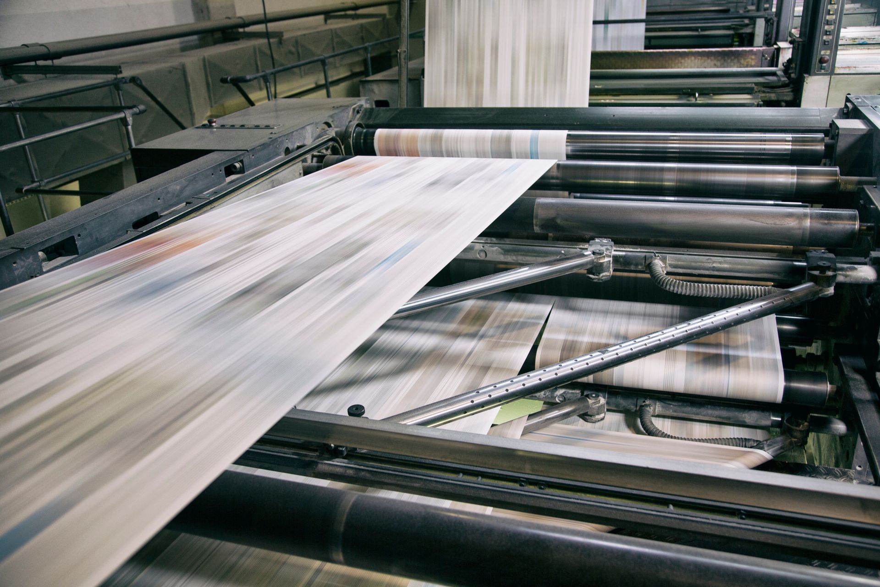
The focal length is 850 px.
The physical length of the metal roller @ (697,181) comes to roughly 5.3 feet.
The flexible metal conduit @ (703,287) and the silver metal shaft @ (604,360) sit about 1.4 feet from each other.
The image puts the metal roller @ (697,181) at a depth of 8.3 feet.
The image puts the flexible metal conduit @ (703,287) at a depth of 7.3 feet.
